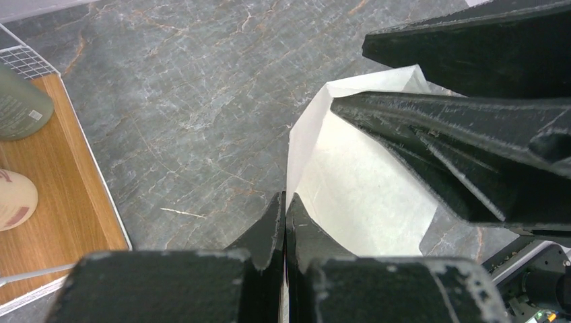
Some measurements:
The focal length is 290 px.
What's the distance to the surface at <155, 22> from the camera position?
About 498 millimetres.
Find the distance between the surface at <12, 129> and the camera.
About 376 millimetres.
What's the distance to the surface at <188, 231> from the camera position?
About 435 millimetres.
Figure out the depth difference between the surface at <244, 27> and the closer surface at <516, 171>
About 430 millimetres.
